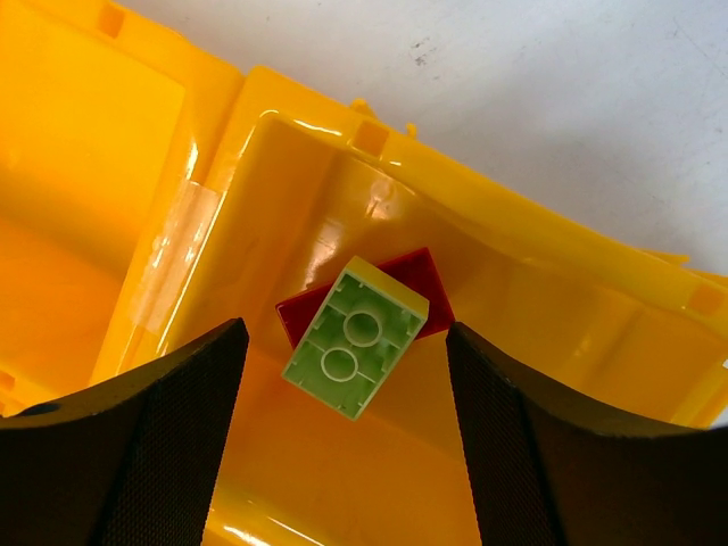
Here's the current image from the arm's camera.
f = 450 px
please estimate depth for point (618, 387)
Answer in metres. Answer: 0.171 metres
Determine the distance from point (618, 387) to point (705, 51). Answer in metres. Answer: 0.126 metres
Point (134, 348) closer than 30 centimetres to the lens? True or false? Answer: true
